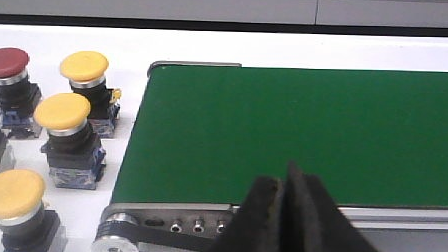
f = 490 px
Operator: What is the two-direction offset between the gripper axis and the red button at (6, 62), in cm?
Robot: 22.2cm left; 4.5cm down
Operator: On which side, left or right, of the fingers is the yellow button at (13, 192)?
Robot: left
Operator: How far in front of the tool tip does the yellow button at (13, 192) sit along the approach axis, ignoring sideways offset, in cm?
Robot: roughly 17.4cm
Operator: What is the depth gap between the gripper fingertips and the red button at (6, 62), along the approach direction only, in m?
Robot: roughly 0.297m
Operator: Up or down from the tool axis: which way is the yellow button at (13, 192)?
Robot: down
